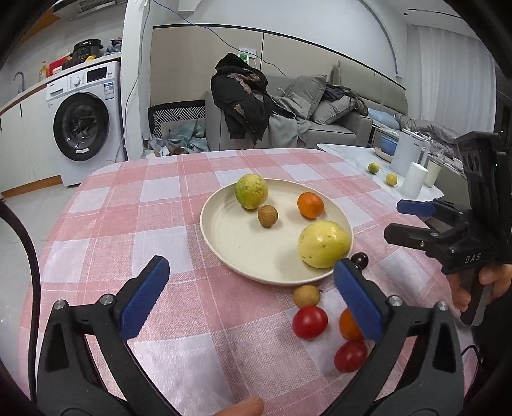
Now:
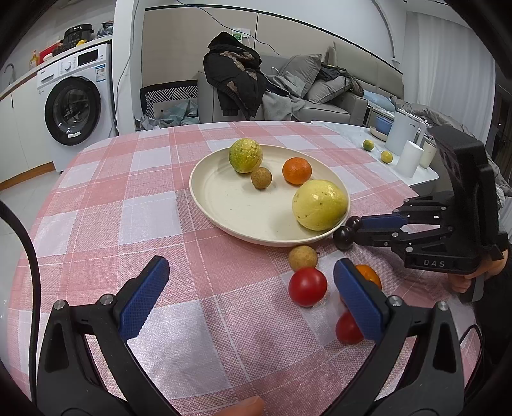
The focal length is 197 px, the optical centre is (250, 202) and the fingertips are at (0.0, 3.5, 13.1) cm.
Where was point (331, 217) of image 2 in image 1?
[334, 257]
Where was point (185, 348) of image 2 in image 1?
[198, 376]
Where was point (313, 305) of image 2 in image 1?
[314, 338]
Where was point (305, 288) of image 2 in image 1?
[307, 323]
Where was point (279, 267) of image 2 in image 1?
[284, 303]
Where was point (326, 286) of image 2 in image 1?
[327, 321]
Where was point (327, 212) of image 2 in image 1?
[330, 253]
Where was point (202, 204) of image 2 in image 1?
[211, 242]
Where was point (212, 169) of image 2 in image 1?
[220, 205]
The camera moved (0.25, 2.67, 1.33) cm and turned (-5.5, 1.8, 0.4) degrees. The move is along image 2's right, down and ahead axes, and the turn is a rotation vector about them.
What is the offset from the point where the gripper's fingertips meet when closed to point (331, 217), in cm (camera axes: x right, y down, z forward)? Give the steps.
In image 1: (334, 257)
Lens distortion: too large to triangulate
Estimated depth ≈ 20.4 cm
Right of the camera ≈ 8.9 cm
Down from the camera ≈ 1.7 cm
From the fingertips = (right, down, depth) - fingertips = (8.9, 1.7, 20.4) - (0.0, 3.5, 13.1) = (8.9, -1.8, 7.3) cm
Between the fingers? no
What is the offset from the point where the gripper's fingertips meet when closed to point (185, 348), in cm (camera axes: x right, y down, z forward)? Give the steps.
In image 1: (198, 376)
Lens distortion: too large to triangulate
Estimated depth ≈ 12.4 cm
Right of the camera ≈ -5.4 cm
Down from the camera ≈ 12.3 cm
From the fingertips = (right, down, depth) - fingertips = (-5.4, 12.3, 12.4) - (0.0, 3.5, 13.1) = (-5.4, 8.8, -0.7) cm
Between the fingers? no
